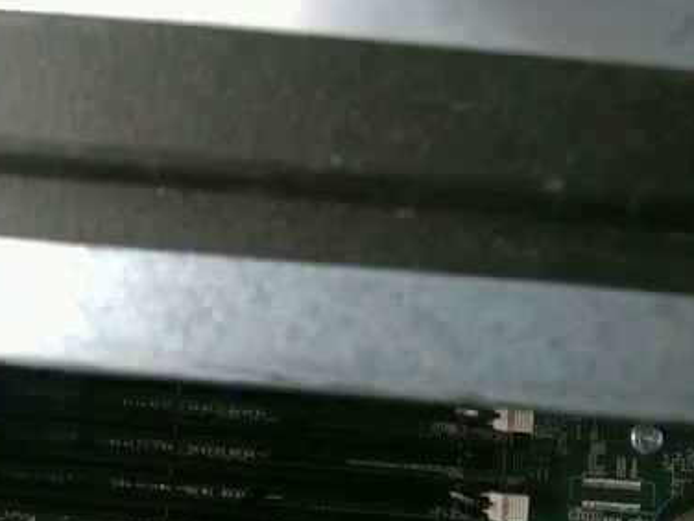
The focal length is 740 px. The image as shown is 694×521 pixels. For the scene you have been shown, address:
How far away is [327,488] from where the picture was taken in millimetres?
180

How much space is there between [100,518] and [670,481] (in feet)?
0.473

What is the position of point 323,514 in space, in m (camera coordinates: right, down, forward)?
(-0.006, 0.063, 0.179)

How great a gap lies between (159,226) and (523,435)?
6.57 inches

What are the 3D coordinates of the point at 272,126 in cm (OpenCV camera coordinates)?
(-0.4, -0.7, 3.8)

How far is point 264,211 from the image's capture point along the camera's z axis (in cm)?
3.8

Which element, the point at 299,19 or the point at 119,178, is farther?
the point at 299,19

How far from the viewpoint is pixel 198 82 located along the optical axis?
0.125ft

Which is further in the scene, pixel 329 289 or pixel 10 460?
pixel 10 460

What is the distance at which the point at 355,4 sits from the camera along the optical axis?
8.94 inches

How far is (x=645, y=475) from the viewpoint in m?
0.191

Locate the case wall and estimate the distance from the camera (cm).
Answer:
(272,311), 3.8 cm

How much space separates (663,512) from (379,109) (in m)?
0.185

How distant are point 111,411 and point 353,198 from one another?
15.6 centimetres

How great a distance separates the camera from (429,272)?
39 mm

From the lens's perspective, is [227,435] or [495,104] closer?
[495,104]

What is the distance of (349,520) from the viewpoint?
0.588 ft

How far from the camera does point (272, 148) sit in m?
0.038
